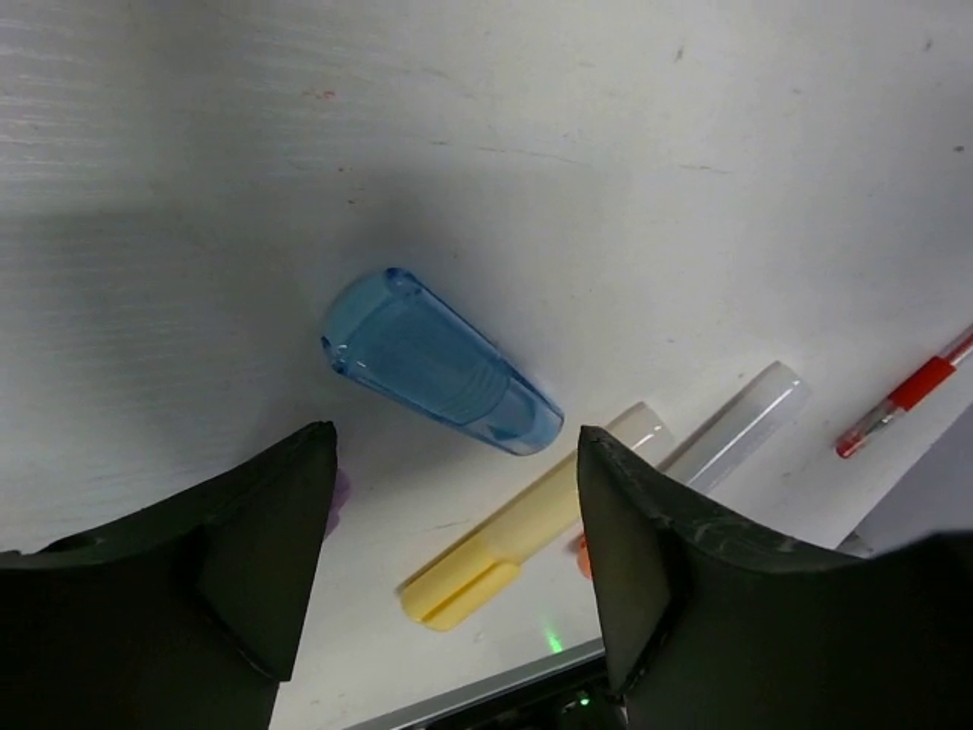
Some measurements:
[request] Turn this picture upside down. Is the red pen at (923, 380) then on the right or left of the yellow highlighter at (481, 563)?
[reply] Left
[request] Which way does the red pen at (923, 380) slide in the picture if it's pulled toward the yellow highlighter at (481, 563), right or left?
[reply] Left
